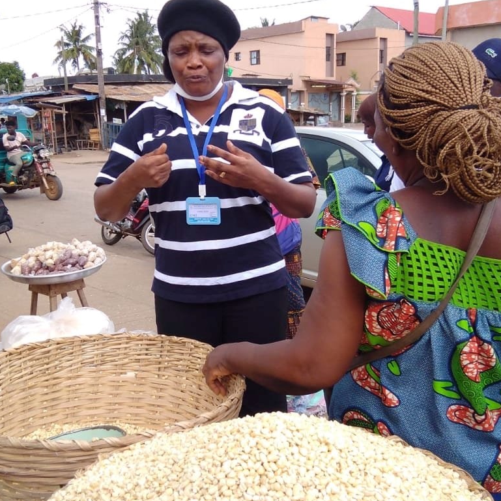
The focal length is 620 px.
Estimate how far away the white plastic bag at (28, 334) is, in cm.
320.7
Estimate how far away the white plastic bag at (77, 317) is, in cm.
328.1
